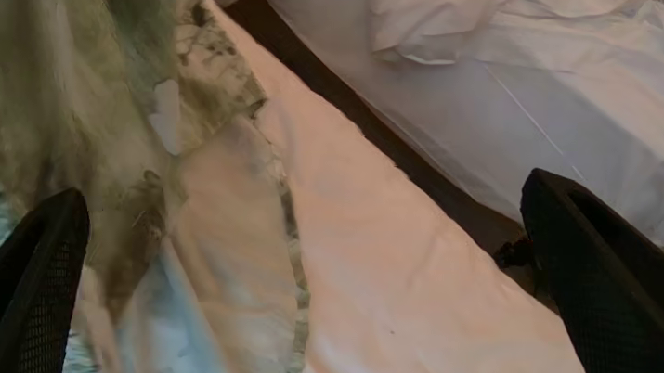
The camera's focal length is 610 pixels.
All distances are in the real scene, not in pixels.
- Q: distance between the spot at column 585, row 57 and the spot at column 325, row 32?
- Looks like 398 mm.
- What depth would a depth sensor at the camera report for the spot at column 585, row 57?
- I'd estimate 917 mm.
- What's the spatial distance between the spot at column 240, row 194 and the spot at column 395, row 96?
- Straight line: 672 mm.
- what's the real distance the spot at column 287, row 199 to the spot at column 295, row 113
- About 106 mm.
